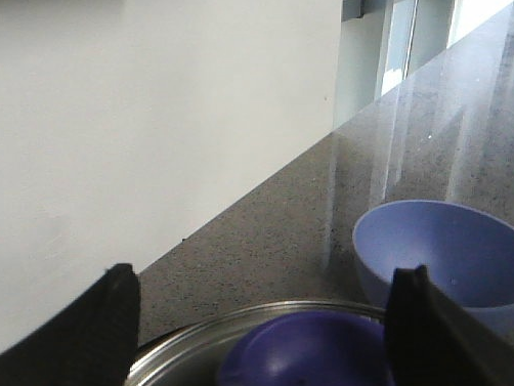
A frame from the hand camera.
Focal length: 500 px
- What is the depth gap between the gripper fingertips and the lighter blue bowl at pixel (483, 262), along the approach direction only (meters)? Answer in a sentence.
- Measured along the approach axis, the fingertips are short of the lighter blue bowl at pixel (483, 262) by 0.296 meters.
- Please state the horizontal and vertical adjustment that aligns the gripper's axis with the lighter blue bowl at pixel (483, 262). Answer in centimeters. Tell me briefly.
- Move 20.0 centimeters right and 17.7 centimeters down.
